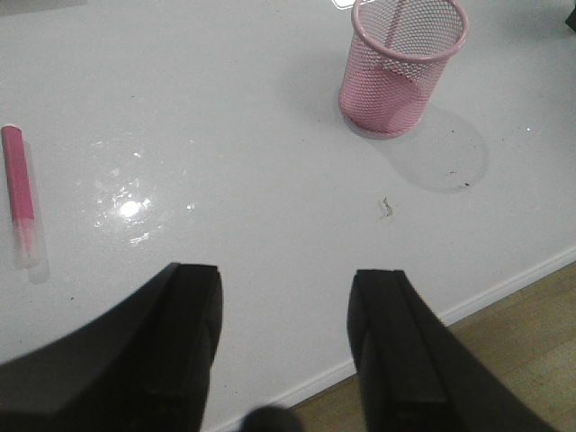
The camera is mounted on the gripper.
Roughly how far is the pink marker seen at (20, 193) from the surface at (467, 121) in the actual scene?
1. 39.2 centimeters
2. 76.5 centimeters
1
Where along the depth axis is the pink marker seen at (20, 193), counting from the camera?
1. 139.3 centimeters
2. 34.9 centimeters
3. 278.4 centimeters
4. 69.7 centimeters
2
What's the camera's distance to the surface at (238, 405)?
1. 19.9 centimeters
2. 29.6 centimeters
3. 43.8 centimeters
2
What distance separates the surface at (552, 240) from the surface at (138, 100)?
1. 139.7 centimeters
2. 38.1 centimeters
3. 72.9 centimeters
4. 267.7 centimeters
2
The surface at (552, 240) or the surface at (467, 121), farther from camera?
1. the surface at (467, 121)
2. the surface at (552, 240)
1
How far is the surface at (238, 405) away from the surface at (542, 255)?
1. 50.3 centimeters
2. 96.4 centimeters
3. 26.2 centimeters
3
In terms of depth, which comes first from the camera: the surface at (542, 255) or the surface at (202, 318)?
1. the surface at (542, 255)
2. the surface at (202, 318)
2
